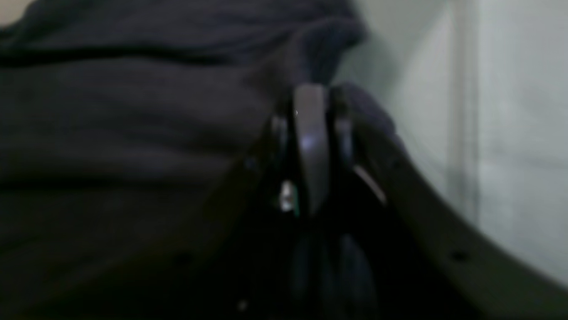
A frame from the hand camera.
> How far is the spot at pixel column 522, row 254 away from the spot at pixel column 559, row 43? (Unit: inches)
4.4
> How much distance separates the camera from the spot at pixel column 246, row 21? (Unit: inches)
7.8
> the table @ column 548, row 68 further than 14 in from cam
No.
> For the log: distance between the table @ column 548, row 68 and the spot at pixel column 474, row 71? (Unit: inches)
1.5
> Please give distance of the spot at pixel column 445, row 4 from the spot at pixel column 555, row 246. (Unit: inches)
5.4
> Tell me which of the spot at pixel column 540, row 221 and the spot at pixel column 474, row 71 sits nearer to the lens.
spot at pixel column 540, row 221
> If I'm looking through this camera, how far away is the spot at pixel column 555, row 246? (Unit: inches)
5.6
> How far off is the spot at pixel column 445, row 4 from whoever took this picture? (Unit: inches)
7.2
